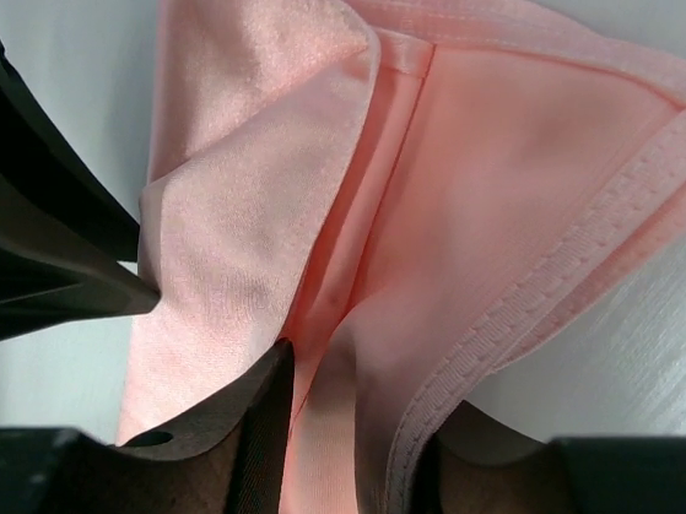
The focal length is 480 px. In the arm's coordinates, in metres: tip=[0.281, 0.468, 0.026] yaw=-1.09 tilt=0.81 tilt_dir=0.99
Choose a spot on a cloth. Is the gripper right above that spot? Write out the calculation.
Cloth: at (404, 187)
Going straight down, the gripper lands at: (335, 351)
Gap right in the image ≈ 0.021 m
Gap up in the image ≈ 0.050 m
Image right, in the arm's axes = (cos(yaw), sin(yaw)) = (cos(-1.09), sin(-1.09)) = (0.462, -0.887)
Image up, in the arm's axes = (-sin(yaw), cos(yaw)) = (0.887, 0.462)
Move = gap right * image right + gap up * image up = 0.021 * (0.462, -0.887) + 0.050 * (0.887, 0.462) = (0.054, 0.004) m
Target = tip + move = (0.281, 0.468) + (0.054, 0.004) = (0.335, 0.472) m
Length of the move = sqrt(0.054^2 + 0.004^2) = 0.054 m
Lined up (within 0.02 m)? 0.054 >= 0.02, so no
